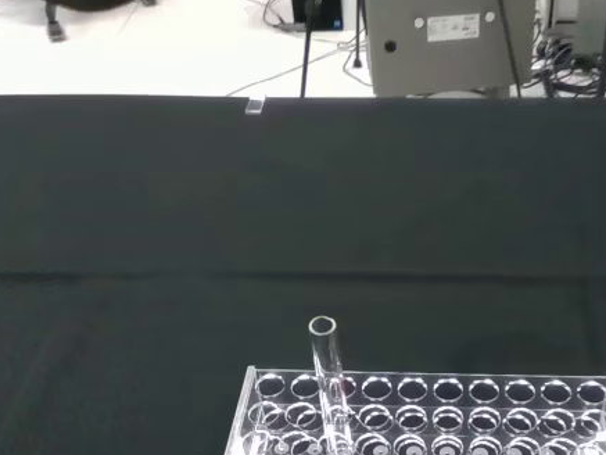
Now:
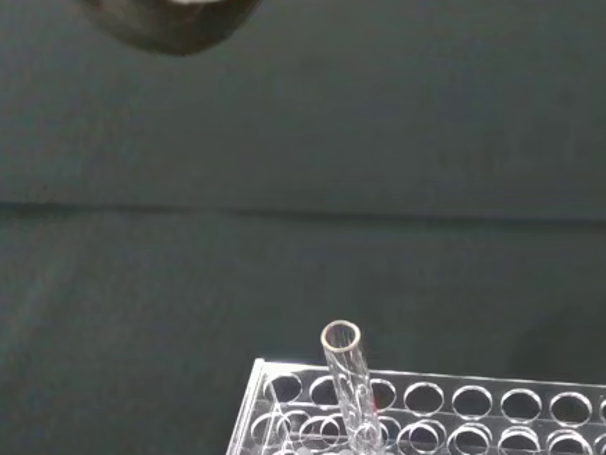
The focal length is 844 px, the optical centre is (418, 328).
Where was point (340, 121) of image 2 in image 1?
[295, 208]
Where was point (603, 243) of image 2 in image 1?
[506, 292]
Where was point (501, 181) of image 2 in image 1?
[425, 250]
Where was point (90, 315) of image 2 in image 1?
[98, 356]
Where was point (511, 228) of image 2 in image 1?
[434, 283]
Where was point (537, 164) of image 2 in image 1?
[453, 237]
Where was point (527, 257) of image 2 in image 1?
[448, 303]
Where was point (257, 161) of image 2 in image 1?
[228, 239]
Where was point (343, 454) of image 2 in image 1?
[317, 430]
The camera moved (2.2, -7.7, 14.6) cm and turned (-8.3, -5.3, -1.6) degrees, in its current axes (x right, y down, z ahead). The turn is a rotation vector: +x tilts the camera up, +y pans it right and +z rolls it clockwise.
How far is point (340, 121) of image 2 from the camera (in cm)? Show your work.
Match in image 1: (295, 208)
Lens distortion: small
With the camera's turn undone = (295, 208) rotated by (8.3, 5.3, 1.6) degrees = (377, 79)
Parallax in y = 79 − 121 = -42 px
Pixels from centre = 79 − 328 = -249 px
Depth = (focal length × move down − pixels from centre × move ahead) ÷ parallax = (844 × (-7.7) − (-249) × 14.6) ÷ (-42) = (-6498.8 − (-3635.4)) ÷ (-42) = -2863.4 ÷ (-42) = 68.2 cm
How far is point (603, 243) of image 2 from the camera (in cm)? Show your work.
Match in image 1: (506, 292)
Lens distortion: small
With the camera's turn undone = (506, 292) rotated by (8.3, 5.3, 1.6) degrees = (591, 170)
Parallax in y = 170 − 243 = -73 px
Pixels from centre = 170 − 328 = -158 px
Depth = (focal length × move down − pixels from centre × move ahead) ÷ parallax = (844 × (-7.7) − (-158) × 14.6) ÷ (-73) = (-6498.8 − (-2306.8)) ÷ (-73) = -4192 ÷ (-73) = 57.4 cm
